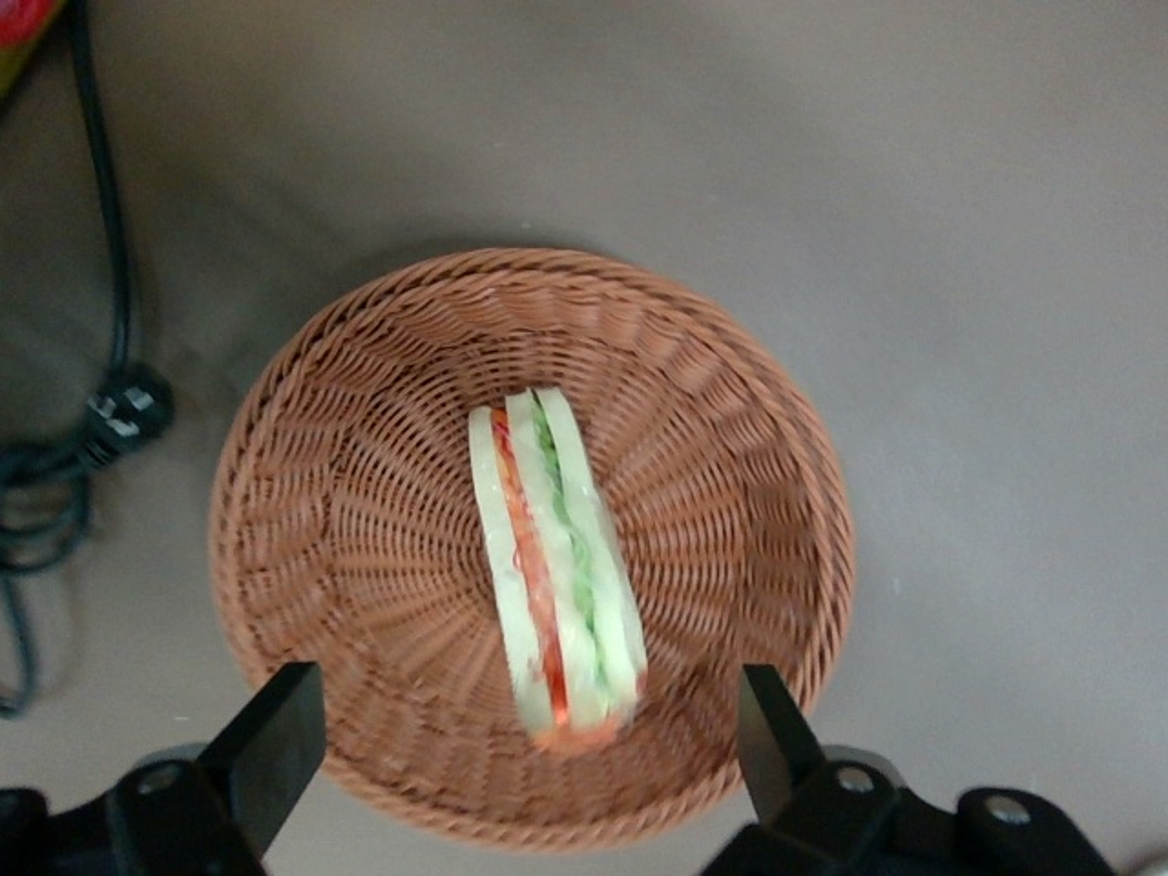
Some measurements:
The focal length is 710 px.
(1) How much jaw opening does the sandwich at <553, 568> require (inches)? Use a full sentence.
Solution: For the sandwich at <553, 568>, the width is 2in.
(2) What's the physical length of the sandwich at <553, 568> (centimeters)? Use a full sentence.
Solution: The longest measurement of the sandwich at <553, 568> is around 15cm.
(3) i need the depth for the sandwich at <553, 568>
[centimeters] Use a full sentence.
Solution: Seen from the camera, the sandwich at <553, 568> lies at a depth of 28cm.
